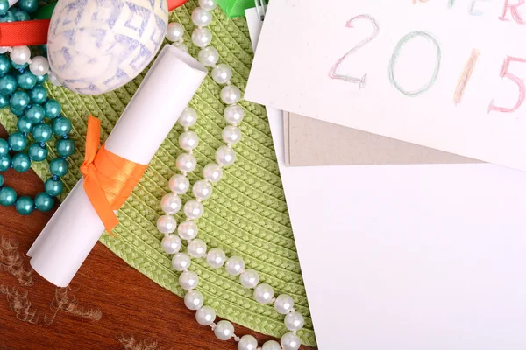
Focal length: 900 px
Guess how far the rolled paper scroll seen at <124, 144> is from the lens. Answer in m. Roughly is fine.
I'd say 0.42 metres.
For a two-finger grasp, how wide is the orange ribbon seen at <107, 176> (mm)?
Looks like 30 millimetres.
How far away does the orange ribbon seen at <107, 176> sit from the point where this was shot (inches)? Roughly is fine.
Approximately 17 inches.
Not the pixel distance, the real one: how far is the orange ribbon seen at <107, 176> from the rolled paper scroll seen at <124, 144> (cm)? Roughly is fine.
Around 2 centimetres.
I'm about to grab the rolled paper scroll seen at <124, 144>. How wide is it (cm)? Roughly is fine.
About 2 centimetres.
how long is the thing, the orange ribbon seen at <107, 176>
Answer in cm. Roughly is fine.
It measures roughly 5 centimetres.
